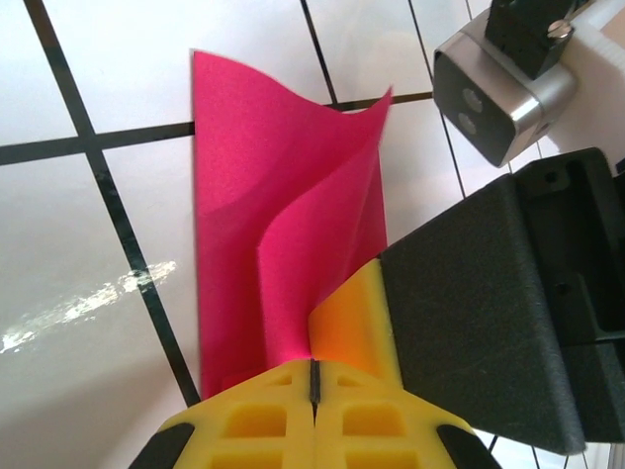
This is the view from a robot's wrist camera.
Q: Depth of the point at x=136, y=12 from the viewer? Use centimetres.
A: 10.7
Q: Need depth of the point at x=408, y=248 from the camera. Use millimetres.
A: 98
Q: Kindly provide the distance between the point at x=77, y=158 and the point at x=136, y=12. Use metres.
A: 0.046
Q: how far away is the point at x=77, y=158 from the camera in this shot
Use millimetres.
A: 91
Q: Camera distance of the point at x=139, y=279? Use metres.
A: 0.097
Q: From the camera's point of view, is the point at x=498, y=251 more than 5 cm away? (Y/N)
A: Y.
